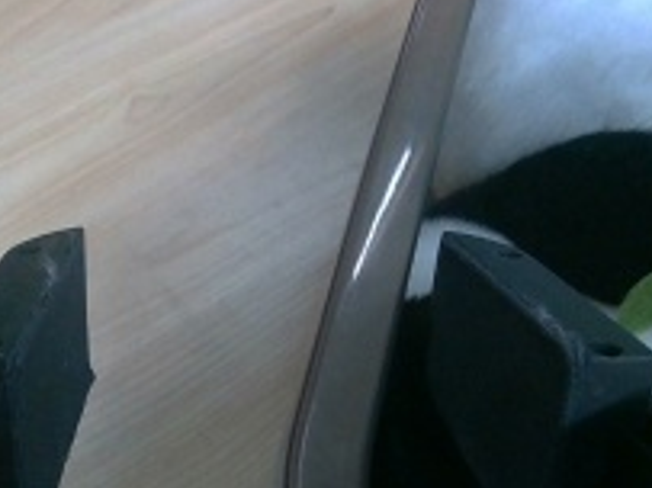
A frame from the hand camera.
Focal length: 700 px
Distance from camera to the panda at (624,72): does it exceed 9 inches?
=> no
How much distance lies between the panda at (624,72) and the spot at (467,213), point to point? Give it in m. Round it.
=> 0.04
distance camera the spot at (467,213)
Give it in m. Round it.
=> 0.16
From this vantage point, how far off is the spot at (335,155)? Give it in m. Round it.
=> 0.28
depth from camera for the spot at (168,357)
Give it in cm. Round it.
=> 22
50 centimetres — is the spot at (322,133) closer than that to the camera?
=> yes
